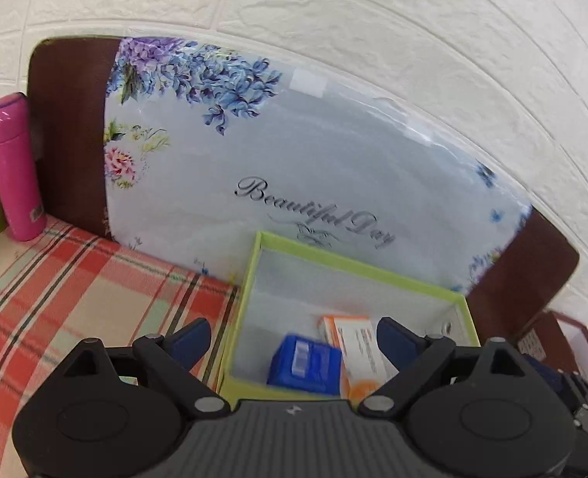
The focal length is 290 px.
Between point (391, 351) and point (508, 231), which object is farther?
point (508, 231)

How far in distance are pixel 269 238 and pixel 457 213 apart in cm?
20.4

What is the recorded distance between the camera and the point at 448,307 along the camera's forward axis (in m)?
0.340

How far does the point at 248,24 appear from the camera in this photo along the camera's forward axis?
20.2cm

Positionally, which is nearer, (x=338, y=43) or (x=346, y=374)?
(x=338, y=43)

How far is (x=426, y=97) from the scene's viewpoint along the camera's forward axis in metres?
0.230

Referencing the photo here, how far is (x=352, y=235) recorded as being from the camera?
299 millimetres

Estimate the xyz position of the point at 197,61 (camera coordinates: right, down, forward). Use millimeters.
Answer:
(-83, -155, 205)

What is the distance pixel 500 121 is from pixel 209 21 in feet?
1.004

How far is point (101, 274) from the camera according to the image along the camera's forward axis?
282mm

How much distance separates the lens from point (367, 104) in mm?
225

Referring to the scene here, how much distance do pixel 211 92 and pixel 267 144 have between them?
2.75 inches

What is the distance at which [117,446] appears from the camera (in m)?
0.037

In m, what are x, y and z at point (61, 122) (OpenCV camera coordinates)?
(-0.273, -0.141, 0.234)

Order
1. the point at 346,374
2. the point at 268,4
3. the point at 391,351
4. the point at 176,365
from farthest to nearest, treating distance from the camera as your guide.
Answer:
the point at 346,374
the point at 268,4
the point at 391,351
the point at 176,365

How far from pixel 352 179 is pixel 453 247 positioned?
0.493 ft

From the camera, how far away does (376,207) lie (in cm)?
27.8
